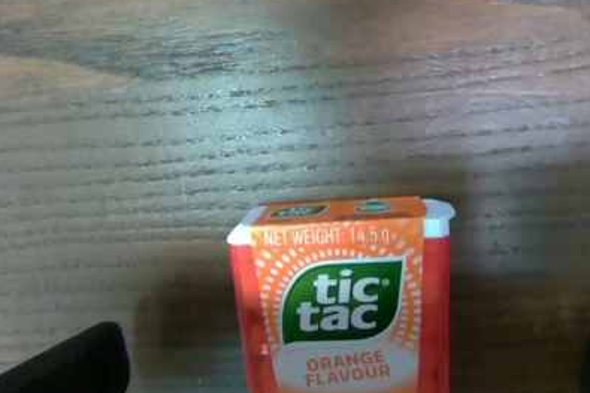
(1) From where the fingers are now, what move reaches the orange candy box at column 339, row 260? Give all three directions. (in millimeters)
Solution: 1 left, 26 up and 3 back
